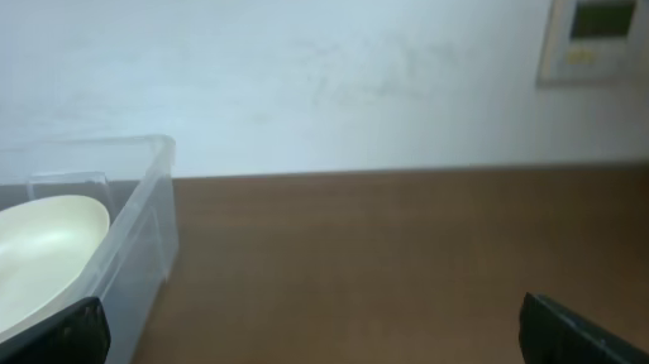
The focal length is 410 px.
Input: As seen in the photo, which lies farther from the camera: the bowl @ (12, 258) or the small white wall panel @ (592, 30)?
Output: the small white wall panel
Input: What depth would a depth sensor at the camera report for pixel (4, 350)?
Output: approximately 68 millimetres
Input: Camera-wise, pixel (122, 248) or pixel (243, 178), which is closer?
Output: pixel (122, 248)
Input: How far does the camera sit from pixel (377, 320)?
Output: approximately 398 millimetres
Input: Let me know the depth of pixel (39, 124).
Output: approximately 630 millimetres
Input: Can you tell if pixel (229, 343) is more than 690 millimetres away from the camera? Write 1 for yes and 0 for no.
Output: 0
